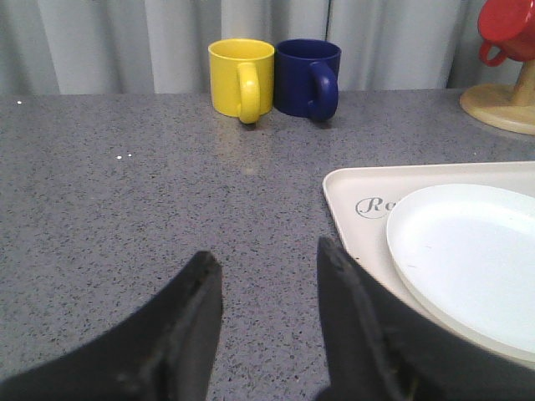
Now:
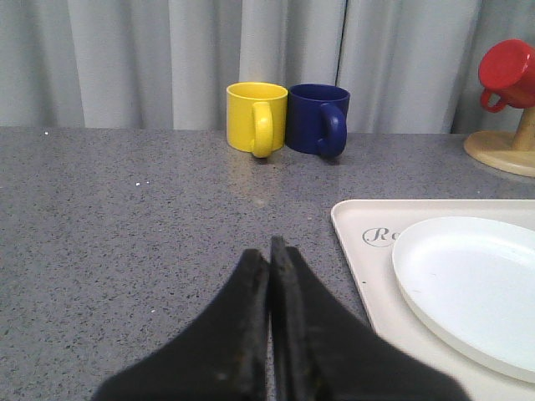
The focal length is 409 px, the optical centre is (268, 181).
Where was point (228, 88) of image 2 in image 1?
[210, 48]
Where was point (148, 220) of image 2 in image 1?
[131, 198]
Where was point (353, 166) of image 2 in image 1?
[345, 129]
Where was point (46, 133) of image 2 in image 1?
[19, 102]
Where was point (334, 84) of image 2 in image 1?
[324, 38]
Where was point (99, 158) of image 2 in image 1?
[78, 129]
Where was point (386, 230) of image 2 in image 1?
[380, 200]
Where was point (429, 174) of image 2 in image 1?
[424, 135]
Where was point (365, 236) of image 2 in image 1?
[358, 208]
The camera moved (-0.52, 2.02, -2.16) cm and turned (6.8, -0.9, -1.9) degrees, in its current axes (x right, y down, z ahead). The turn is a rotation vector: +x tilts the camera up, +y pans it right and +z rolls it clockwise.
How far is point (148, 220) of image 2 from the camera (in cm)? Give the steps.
Same point in image 1: (131, 198)
Lens distortion: small
With the camera's turn undone = (131, 198) rotated by (-6.8, 0.9, 1.9) degrees = (135, 242)
Parallax in y = 242 - 220 = 22 px
Pixels from centre = 242 - 181 = 61 px
Depth = (focal length * move down - pixels from centre * move ahead) / parallax = (409 * 2.02 - 61 * (-2.16)) / 22 = (826.18 - (-131.76)) / 22 = 957.94 / 22 = 43.5 cm
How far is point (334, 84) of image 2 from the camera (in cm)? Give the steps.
Same point in image 1: (324, 38)
Lens distortion: small
With the camera's turn undone = (324, 38) rotated by (-6.8, 0.9, 1.9) degrees = (332, 92)
Parallax in y = 92 - 84 = 8 px, too small to triangulate
Depth: about 64.1 cm
